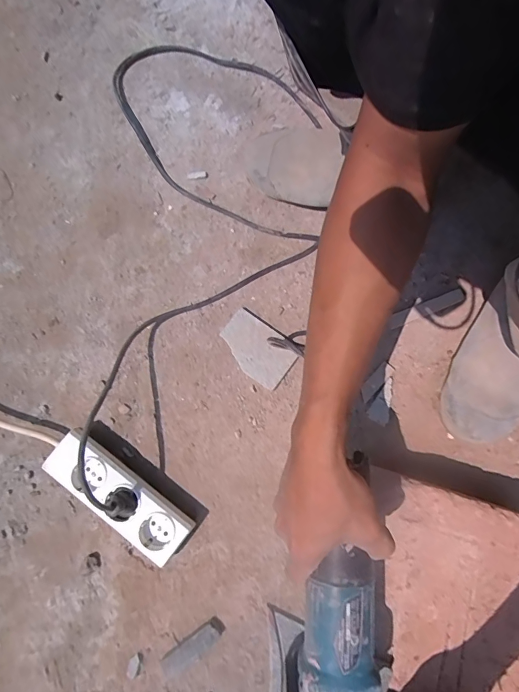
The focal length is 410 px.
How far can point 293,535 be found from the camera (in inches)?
12.83

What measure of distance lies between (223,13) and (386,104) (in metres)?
0.56

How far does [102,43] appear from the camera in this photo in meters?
0.64

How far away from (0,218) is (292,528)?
585 mm

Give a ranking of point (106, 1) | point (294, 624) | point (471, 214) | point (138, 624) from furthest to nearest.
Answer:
1. point (106, 1)
2. point (471, 214)
3. point (138, 624)
4. point (294, 624)

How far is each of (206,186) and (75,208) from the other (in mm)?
191

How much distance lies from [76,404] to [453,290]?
0.53m

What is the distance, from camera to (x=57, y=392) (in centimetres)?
54.8

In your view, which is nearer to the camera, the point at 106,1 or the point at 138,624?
the point at 138,624

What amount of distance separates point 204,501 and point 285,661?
0.19m

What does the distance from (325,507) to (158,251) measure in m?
0.42

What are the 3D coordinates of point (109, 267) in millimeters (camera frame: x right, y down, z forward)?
(-210, -109, 573)

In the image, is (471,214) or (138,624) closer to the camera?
(138,624)

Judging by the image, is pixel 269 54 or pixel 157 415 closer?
pixel 157 415

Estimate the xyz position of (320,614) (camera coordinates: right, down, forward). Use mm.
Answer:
(49, 217, 332)

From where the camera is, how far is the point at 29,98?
2.066 feet

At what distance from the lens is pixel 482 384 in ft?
1.60

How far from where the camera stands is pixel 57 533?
516 millimetres

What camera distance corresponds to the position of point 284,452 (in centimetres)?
53.2

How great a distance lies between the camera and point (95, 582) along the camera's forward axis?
508mm

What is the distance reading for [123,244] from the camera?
580 mm

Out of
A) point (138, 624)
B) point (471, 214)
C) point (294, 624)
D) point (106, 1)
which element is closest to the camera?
point (294, 624)

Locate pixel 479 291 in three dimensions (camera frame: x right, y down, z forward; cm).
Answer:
(30.2, -7.5, 56.2)
